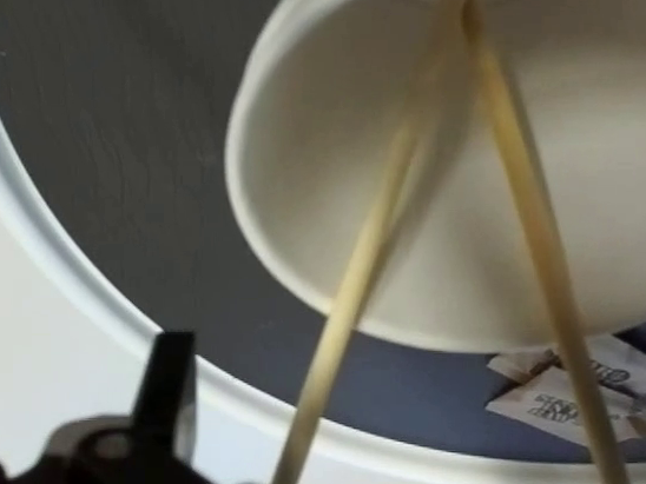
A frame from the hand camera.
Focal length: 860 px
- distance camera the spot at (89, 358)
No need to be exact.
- 43 cm, roughly.
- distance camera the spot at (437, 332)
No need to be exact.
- 17 cm, roughly.
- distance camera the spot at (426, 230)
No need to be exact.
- 17 cm, roughly.
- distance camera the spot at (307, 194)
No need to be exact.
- 16 cm, roughly.
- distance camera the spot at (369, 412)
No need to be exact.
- 40 cm, roughly.
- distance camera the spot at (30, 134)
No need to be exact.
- 30 cm, roughly.
